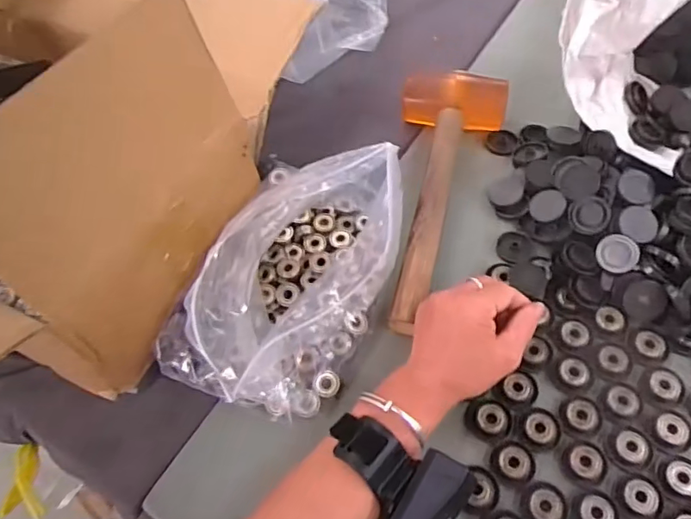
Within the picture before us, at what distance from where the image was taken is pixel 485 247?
498 millimetres

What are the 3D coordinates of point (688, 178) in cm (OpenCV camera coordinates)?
(29.5, -6.9, 44.7)

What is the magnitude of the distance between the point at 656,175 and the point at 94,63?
46.8 cm

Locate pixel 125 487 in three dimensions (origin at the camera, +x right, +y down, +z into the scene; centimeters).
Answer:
(-17.1, 17.8, 40.6)

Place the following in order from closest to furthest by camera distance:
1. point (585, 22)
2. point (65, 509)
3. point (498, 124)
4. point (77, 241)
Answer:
point (77, 241) → point (585, 22) → point (498, 124) → point (65, 509)

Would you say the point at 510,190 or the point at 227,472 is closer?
the point at 227,472

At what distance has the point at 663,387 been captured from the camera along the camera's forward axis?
0.40m

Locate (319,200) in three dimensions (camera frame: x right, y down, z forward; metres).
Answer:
(-0.026, -0.059, 0.517)

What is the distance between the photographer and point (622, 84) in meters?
0.51

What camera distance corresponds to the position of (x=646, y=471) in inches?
14.86

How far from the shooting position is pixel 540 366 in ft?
1.40

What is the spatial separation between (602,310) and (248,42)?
484 millimetres

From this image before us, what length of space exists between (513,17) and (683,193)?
1.143 feet

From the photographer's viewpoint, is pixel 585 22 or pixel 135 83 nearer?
pixel 135 83

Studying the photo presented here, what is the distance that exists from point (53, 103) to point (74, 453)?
276mm

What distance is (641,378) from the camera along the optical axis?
416mm

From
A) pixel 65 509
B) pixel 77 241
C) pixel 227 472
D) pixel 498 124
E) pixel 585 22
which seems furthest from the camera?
pixel 65 509

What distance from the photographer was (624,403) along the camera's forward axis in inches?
15.83

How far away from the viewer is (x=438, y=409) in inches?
14.74

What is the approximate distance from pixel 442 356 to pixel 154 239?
0.775 ft

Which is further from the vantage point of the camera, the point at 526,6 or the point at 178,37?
the point at 526,6

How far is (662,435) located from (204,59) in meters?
0.45

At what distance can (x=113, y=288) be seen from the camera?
0.39 meters
